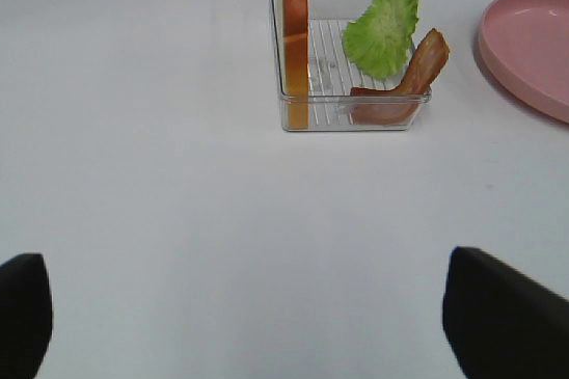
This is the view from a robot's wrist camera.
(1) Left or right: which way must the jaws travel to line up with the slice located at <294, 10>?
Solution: Pretty sure it's right.
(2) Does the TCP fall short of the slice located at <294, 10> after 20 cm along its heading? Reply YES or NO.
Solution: YES
